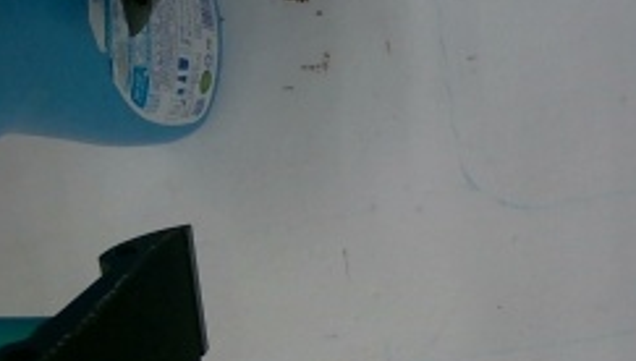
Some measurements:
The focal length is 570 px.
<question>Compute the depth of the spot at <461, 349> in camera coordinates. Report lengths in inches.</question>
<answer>11.0 inches from the camera.</answer>
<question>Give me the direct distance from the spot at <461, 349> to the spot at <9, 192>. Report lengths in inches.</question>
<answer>approx 9.6 inches</answer>
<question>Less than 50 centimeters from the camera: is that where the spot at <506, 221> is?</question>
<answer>Yes</answer>
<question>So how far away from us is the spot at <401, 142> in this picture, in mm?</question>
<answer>It's roughly 275 millimeters from the lens.</answer>
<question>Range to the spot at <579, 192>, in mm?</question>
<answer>About 262 millimeters from the camera.</answer>
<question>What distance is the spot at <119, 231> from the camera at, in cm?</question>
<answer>30.6 centimeters from the camera.</answer>
